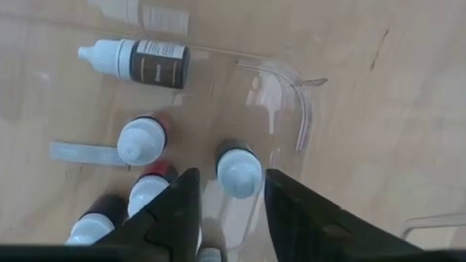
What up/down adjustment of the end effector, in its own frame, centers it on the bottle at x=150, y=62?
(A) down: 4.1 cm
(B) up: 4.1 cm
B
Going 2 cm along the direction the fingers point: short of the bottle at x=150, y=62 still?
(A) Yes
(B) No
A
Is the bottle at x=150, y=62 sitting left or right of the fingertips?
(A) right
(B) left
B
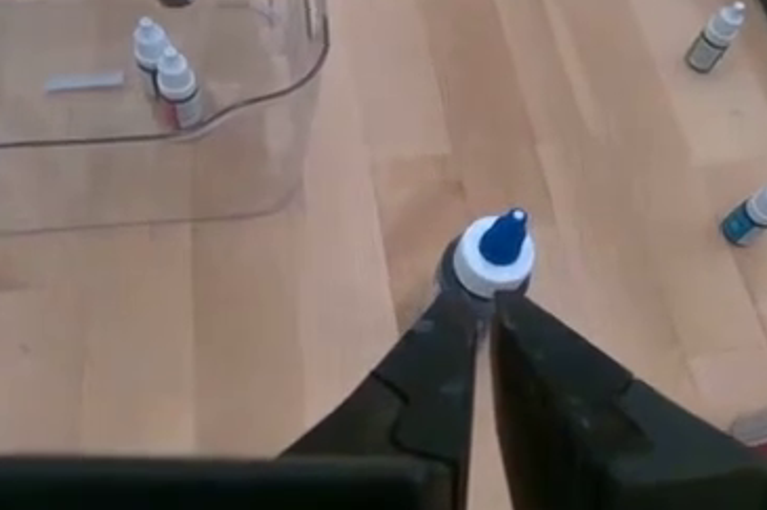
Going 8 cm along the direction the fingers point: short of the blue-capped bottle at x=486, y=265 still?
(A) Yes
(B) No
A
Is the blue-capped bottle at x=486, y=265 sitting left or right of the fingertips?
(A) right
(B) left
A
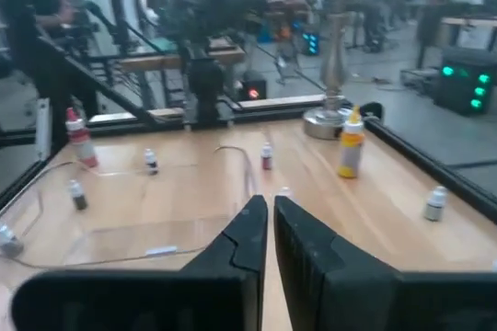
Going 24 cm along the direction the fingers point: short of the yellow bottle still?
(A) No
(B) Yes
B
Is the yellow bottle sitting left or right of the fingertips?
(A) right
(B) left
A
